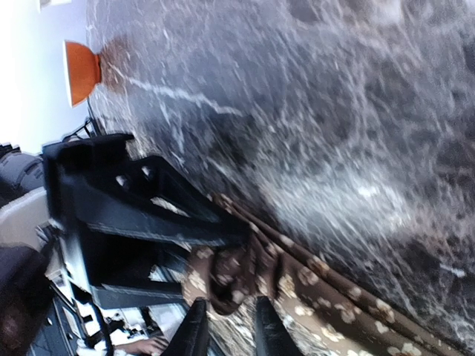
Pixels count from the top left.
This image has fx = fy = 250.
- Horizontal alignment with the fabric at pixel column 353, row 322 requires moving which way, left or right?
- Right
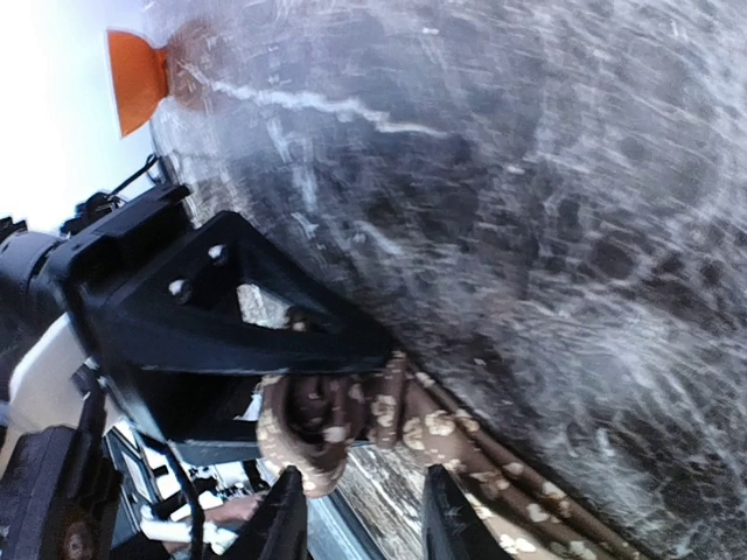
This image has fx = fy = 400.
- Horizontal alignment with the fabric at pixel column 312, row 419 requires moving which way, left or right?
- Left
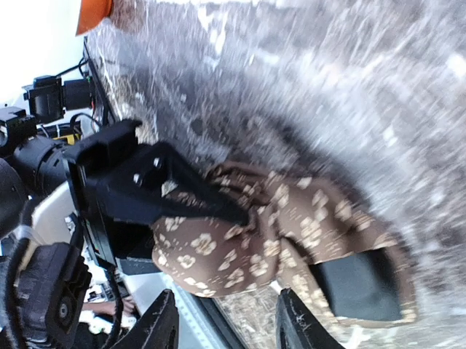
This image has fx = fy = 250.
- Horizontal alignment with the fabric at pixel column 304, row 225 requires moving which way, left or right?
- Right
